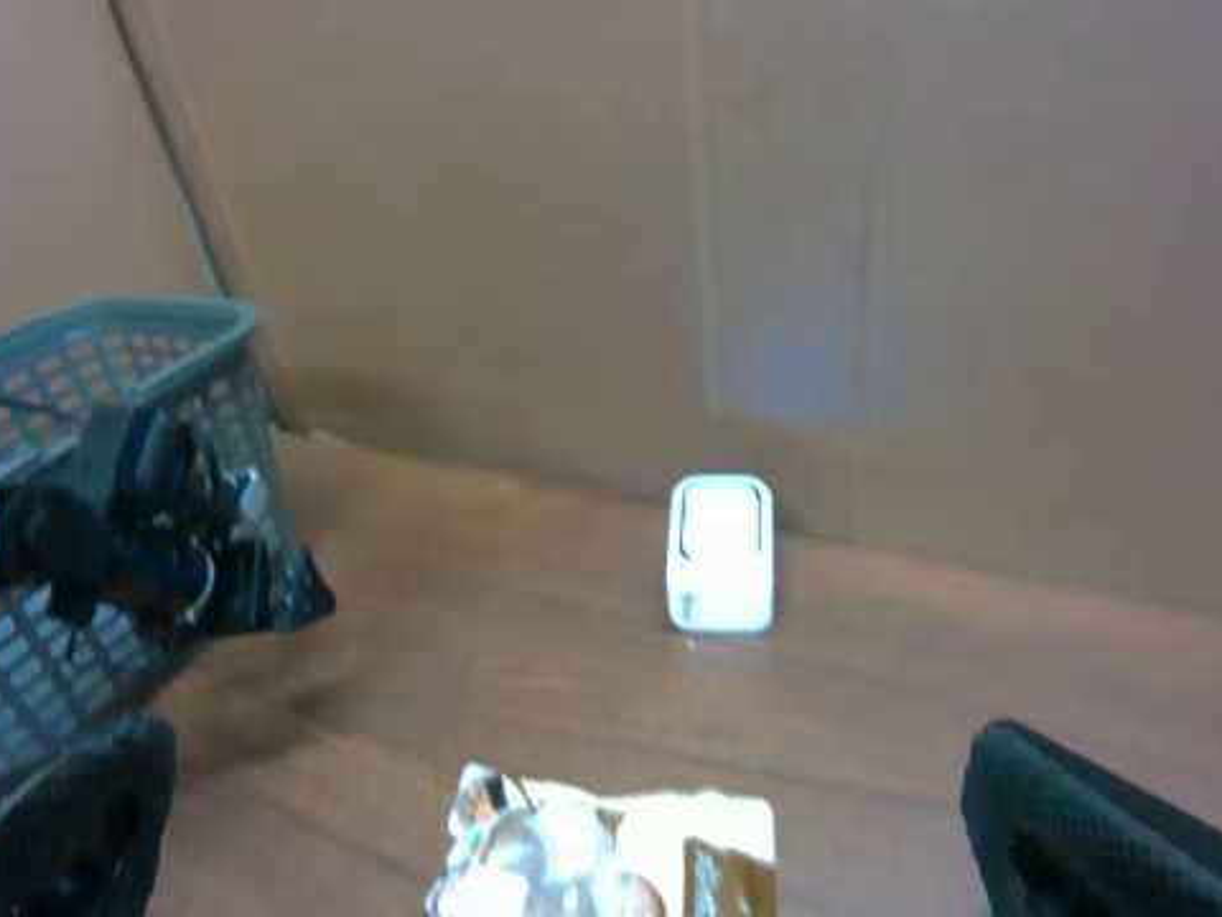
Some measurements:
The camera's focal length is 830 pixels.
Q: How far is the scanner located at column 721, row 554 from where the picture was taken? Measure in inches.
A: ~28.4 in
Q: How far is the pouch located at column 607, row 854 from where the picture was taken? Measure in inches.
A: ~21.7 in
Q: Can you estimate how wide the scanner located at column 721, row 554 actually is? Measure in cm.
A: ~9.2 cm
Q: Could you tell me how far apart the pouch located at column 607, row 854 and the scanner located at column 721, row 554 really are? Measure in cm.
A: ~27.1 cm
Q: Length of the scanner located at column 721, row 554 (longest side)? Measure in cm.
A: ~14.4 cm
